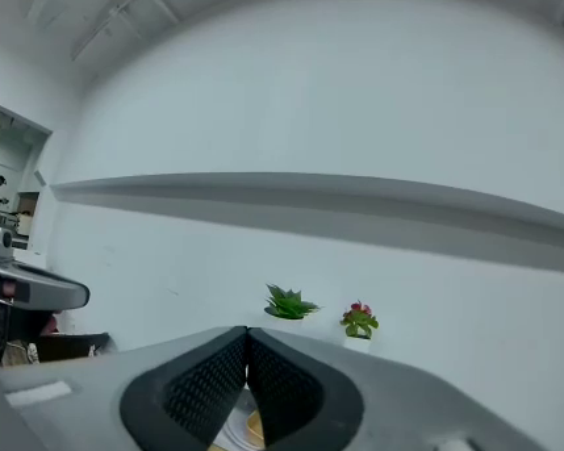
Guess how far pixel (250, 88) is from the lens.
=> It's 0.704 meters away.
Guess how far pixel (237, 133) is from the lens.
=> It's 0.665 meters away.
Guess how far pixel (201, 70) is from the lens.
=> It's 0.840 meters away.
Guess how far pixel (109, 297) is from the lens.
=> It's 0.882 meters away.
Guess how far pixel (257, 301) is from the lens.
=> It's 0.684 meters away.
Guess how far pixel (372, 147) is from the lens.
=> It's 0.534 meters away.
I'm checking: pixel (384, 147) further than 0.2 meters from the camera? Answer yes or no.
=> Yes
